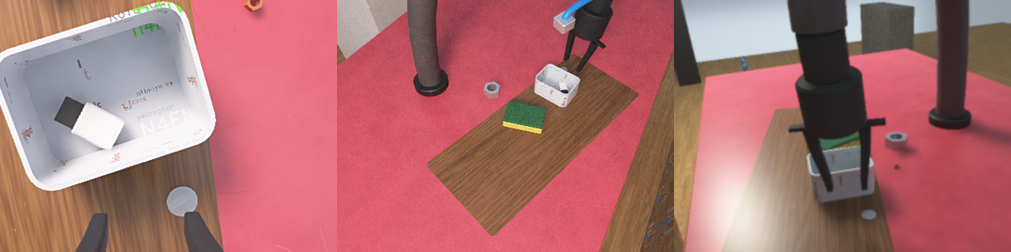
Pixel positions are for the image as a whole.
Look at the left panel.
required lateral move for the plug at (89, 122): left
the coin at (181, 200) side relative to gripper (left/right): right
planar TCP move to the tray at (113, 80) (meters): 0.02 to the left / 0.07 up
